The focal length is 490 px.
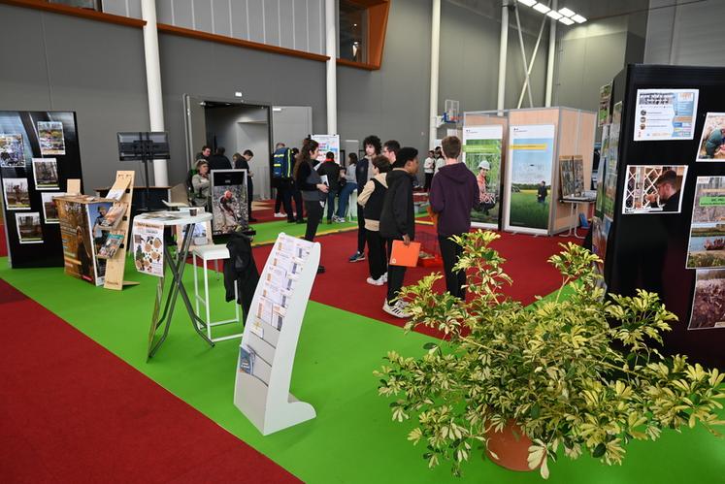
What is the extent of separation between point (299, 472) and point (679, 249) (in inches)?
106

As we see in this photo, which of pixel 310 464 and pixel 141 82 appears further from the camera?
pixel 141 82

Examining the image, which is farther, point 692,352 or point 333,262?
point 333,262

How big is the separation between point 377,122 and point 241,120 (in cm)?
407

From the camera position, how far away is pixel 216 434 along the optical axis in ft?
8.52

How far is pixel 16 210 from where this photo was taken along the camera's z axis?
5.98 metres

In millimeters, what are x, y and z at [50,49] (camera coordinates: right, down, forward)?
(-5452, -3363, 8516)

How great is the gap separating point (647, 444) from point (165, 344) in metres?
3.26

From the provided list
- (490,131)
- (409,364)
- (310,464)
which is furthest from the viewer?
(490,131)

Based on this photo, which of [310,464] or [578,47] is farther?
[578,47]

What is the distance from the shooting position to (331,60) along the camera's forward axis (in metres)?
12.9

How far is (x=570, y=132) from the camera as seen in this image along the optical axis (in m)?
8.28

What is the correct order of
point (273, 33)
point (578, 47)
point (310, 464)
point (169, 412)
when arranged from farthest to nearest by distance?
1. point (578, 47)
2. point (273, 33)
3. point (169, 412)
4. point (310, 464)

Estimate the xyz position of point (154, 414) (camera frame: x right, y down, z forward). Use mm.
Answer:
(-1193, 992, 2795)

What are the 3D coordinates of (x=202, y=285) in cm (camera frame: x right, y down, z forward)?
(-178, 49, 541)

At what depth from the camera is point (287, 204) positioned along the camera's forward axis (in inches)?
385

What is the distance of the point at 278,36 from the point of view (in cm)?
1188

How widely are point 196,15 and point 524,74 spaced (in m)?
14.0

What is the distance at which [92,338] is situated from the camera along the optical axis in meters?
3.90

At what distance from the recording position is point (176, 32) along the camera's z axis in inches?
394

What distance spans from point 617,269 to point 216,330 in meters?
3.07

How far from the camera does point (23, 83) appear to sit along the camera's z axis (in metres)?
8.27

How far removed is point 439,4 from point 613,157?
14.4 meters
